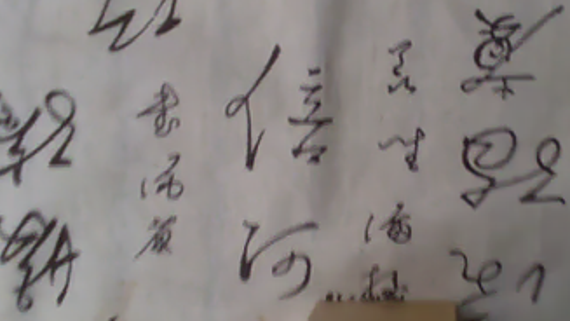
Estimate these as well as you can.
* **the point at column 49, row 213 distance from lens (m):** 0.342
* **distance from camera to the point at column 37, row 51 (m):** 0.336
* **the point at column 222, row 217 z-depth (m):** 0.328
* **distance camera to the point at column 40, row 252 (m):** 0.345
